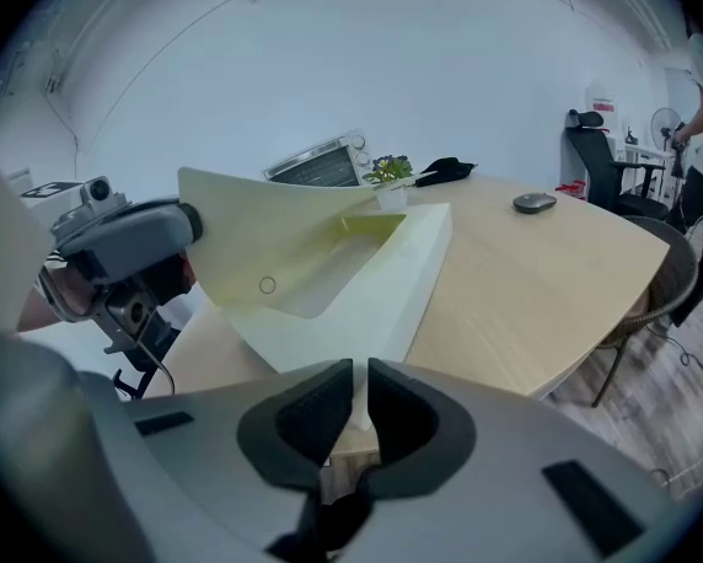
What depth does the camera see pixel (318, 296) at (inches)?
9.7in

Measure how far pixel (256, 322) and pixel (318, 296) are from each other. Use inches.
3.9in

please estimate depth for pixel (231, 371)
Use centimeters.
22.2cm

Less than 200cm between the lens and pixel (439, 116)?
yes

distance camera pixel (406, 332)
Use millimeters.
149mm

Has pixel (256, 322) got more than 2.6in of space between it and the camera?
yes

